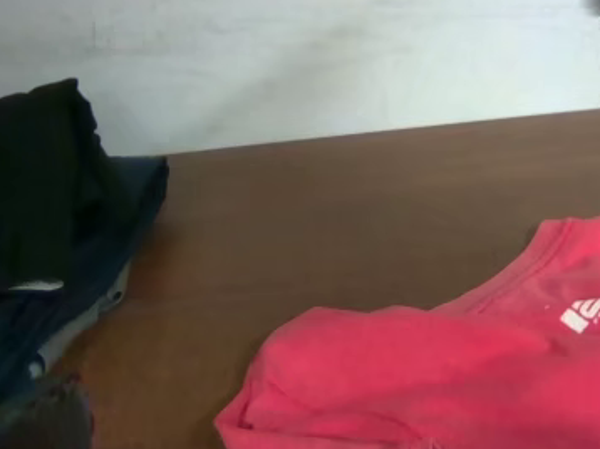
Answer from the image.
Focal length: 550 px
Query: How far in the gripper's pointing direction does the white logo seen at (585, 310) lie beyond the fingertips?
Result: 9 in.
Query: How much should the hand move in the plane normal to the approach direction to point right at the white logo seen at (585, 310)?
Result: Right: 6 in, down: 6 in.
